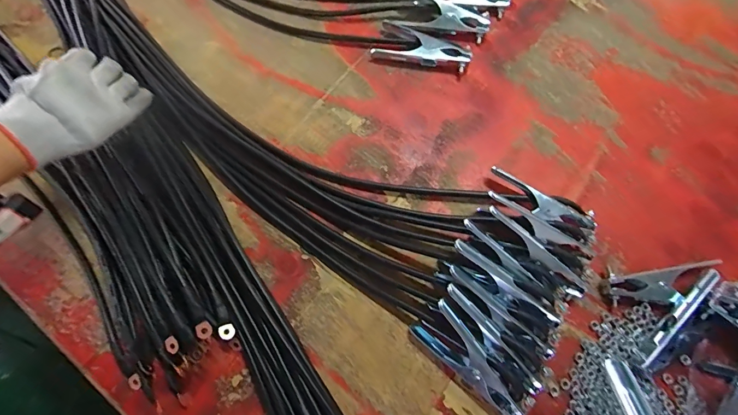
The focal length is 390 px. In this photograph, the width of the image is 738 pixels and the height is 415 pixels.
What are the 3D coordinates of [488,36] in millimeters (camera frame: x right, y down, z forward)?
(176, -251, 579)

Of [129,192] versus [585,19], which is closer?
[129,192]

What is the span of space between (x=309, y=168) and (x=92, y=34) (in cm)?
34.6

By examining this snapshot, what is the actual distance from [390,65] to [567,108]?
25.3 centimetres

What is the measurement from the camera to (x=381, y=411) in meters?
0.417

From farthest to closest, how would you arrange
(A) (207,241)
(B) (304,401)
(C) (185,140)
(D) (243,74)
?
(D) (243,74) → (C) (185,140) → (A) (207,241) → (B) (304,401)

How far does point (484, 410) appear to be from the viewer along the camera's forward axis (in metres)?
0.414

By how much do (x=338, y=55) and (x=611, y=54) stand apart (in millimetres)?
397

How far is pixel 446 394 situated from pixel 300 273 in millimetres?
211

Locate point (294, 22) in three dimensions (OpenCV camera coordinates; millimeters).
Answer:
(-112, -278, 600)

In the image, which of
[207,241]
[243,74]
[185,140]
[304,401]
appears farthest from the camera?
[243,74]

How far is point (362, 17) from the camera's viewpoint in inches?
23.52

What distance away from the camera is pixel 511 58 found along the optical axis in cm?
56.7

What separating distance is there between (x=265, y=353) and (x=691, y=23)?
75.9 cm

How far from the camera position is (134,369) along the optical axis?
42.6cm

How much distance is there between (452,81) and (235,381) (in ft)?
1.534

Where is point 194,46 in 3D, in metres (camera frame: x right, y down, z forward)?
(-0.256, -0.236, 0.588)

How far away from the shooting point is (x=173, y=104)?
1.722ft

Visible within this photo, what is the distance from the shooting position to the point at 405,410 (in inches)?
16.35

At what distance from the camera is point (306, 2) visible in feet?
2.000

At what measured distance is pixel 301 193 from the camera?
0.504 meters

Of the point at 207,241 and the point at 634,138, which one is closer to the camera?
the point at 207,241
